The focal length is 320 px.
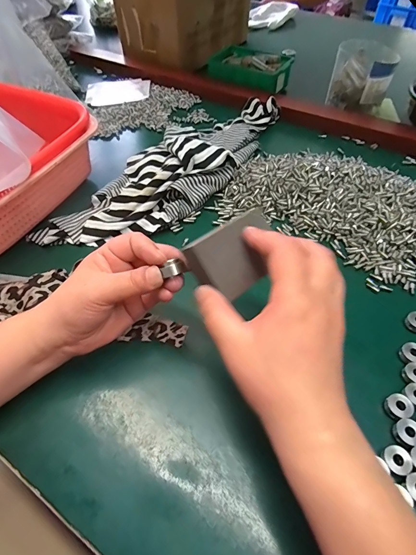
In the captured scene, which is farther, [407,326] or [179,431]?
[407,326]

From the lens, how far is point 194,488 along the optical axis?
238 mm

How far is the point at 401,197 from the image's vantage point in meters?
0.415

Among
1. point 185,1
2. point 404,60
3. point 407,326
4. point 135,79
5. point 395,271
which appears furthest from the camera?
point 404,60

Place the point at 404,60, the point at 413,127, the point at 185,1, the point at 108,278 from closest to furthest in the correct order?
the point at 108,278
the point at 413,127
the point at 185,1
the point at 404,60

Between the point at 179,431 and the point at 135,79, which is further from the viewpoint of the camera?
the point at 135,79

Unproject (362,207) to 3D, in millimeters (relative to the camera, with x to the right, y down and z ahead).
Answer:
(194, -88, 403)

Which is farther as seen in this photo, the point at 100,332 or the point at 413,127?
the point at 413,127

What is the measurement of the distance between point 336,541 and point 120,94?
28.02 inches

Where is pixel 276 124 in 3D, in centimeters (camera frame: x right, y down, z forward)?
(12.2, -27.3, 57.5)

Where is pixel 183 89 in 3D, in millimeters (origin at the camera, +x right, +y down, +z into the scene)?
(-49, -368, 633)

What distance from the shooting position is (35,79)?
50.1 cm

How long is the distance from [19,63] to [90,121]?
0.184 m

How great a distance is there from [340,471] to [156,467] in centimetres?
14.2

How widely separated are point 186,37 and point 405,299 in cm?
61.5

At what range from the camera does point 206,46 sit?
26.85 inches

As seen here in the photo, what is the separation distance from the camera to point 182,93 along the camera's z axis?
628mm

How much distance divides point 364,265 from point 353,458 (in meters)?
0.248

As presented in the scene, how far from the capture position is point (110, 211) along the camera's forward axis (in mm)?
413

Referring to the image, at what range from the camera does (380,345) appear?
0.315m

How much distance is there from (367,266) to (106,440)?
31.8 cm

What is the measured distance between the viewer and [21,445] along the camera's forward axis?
25.9 cm

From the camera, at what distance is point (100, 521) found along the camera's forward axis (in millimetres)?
226
